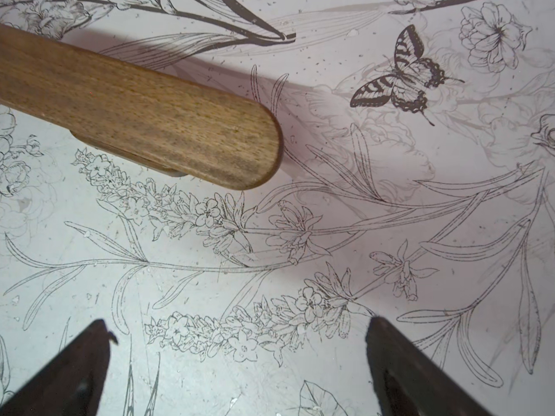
My fingers vs the stand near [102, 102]: how far apart, left to right? Give it in m.
=> Close to 0.084 metres left.
how far till the fingertips are even with the stand
Give it in m.
=> Still 0.111 metres.
